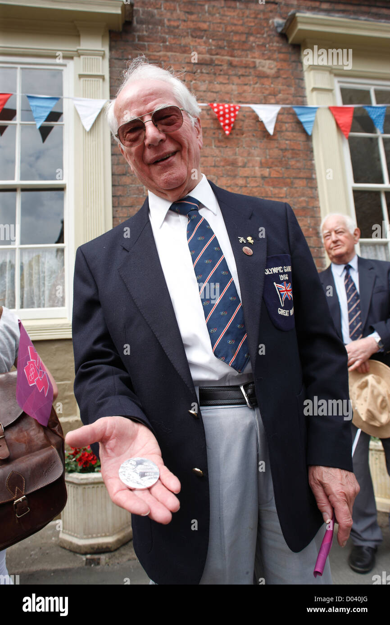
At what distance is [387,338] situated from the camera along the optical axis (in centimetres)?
263

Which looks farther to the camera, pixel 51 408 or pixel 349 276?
pixel 349 276

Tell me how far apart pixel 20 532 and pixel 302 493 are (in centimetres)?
98

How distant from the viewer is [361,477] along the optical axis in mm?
2709

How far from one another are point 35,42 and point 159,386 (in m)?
4.24

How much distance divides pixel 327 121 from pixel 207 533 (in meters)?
4.37

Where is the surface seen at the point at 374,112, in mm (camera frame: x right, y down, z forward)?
(1982, -2210, 4289)

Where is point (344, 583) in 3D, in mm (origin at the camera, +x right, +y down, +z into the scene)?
(903, 1642, 2355)

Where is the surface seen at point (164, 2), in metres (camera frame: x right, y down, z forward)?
(-0.33, -3.28, 4.12)

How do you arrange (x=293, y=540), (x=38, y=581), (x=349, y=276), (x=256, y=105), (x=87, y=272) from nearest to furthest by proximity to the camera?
(x=293, y=540)
(x=87, y=272)
(x=38, y=581)
(x=349, y=276)
(x=256, y=105)

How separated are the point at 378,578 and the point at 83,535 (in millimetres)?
1975

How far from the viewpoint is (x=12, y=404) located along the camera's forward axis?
1483 mm

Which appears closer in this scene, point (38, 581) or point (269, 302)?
point (269, 302)

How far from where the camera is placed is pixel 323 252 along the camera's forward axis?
412 centimetres

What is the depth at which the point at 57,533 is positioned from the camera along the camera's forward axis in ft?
10.1

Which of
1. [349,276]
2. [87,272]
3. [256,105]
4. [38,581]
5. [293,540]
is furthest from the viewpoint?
[256,105]

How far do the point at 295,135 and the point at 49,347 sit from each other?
3367 millimetres

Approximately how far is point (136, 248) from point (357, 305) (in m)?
2.07

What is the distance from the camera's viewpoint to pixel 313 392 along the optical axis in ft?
4.41

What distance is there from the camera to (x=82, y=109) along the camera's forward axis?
378 centimetres

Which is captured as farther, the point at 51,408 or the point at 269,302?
the point at 51,408

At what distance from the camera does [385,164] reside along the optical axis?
14.8ft

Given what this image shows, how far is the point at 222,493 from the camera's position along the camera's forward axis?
1208 mm
